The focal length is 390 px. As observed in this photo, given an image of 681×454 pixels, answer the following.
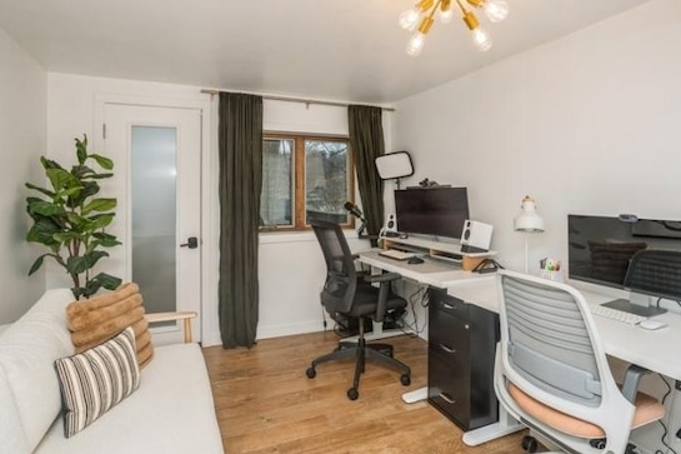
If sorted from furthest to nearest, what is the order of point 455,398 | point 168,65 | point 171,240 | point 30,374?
1. point 171,240
2. point 168,65
3. point 455,398
4. point 30,374

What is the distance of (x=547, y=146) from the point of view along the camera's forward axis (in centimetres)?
250

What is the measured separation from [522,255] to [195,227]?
2.68 metres

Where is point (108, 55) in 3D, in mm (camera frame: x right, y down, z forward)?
(-1617, -1193, 2628)

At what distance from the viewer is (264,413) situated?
2493mm

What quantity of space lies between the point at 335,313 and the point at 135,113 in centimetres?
238

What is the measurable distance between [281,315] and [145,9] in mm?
2771

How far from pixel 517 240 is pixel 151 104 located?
3144 mm

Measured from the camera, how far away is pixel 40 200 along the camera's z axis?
98.3 inches

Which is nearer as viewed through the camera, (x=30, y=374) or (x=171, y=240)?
(x=30, y=374)

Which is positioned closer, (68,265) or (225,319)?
(68,265)

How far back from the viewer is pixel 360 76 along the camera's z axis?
124 inches

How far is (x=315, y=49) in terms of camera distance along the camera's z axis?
253cm

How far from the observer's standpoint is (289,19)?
82.4 inches

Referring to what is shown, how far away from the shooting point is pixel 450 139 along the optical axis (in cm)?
338

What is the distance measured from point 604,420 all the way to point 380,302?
156 cm

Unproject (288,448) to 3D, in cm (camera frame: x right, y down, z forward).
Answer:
(-29, 121, 215)

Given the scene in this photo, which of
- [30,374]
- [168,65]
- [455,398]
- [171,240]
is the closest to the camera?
[30,374]

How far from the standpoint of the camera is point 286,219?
3.88 meters

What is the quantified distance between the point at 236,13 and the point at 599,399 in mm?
2385

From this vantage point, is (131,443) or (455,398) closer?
(131,443)

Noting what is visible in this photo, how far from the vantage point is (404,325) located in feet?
13.1

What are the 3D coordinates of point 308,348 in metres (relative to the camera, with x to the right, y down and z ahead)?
(-0.29, 1.09, 3.52)
